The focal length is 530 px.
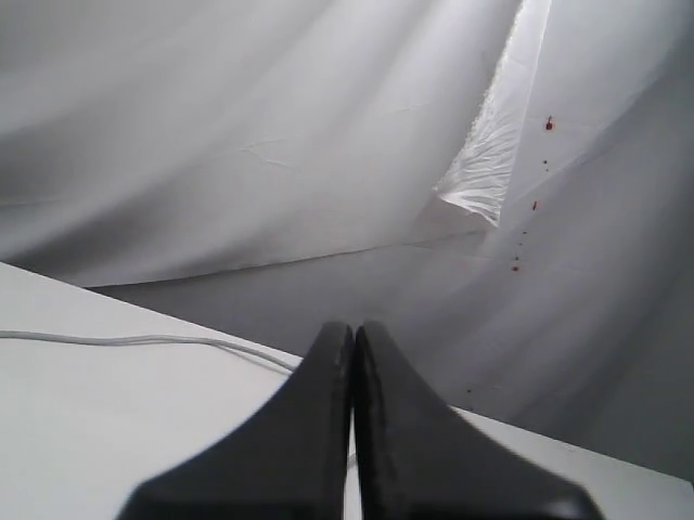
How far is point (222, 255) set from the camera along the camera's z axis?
98.8 cm

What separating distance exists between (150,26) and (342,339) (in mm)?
955

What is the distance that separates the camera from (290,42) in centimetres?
88.6

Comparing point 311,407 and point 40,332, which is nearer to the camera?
point 311,407

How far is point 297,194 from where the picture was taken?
934mm

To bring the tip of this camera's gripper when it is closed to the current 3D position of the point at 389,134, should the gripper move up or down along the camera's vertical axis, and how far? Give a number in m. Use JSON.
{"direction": "up", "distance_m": 0.204}

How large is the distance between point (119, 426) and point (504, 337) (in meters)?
0.63

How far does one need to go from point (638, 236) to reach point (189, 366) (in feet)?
2.24

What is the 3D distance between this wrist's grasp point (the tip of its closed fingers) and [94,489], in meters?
0.41

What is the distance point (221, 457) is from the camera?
0.209 feet

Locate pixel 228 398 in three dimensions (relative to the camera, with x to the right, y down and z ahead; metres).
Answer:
(-0.130, 0.178, 0.596)

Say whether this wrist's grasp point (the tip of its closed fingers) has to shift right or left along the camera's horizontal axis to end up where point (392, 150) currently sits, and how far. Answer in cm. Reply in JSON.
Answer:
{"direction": "right", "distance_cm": 7.5}

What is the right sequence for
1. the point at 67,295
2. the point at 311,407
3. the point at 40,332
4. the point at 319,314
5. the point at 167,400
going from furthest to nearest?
the point at 319,314 → the point at 67,295 → the point at 40,332 → the point at 167,400 → the point at 311,407

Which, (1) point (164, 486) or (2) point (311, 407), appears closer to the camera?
(1) point (164, 486)

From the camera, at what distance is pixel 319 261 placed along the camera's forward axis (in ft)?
3.13

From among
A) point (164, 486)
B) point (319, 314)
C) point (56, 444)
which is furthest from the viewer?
point (319, 314)

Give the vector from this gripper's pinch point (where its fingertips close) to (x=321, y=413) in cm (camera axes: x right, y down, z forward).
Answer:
(-0.5, -0.9, -4.3)

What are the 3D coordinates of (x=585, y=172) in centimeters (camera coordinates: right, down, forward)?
(37.0, -10.1, 83.2)

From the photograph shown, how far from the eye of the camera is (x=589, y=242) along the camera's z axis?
85.0 centimetres

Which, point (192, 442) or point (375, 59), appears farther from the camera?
point (375, 59)

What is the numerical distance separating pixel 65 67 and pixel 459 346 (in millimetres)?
853

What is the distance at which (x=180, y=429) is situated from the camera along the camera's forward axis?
0.53 metres

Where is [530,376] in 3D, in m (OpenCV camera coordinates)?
(0.314, 0.235, 0.912)

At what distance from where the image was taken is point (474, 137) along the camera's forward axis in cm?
80.4

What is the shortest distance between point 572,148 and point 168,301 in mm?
768

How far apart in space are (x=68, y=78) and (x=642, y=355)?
1083mm

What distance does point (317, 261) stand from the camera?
3.138 ft
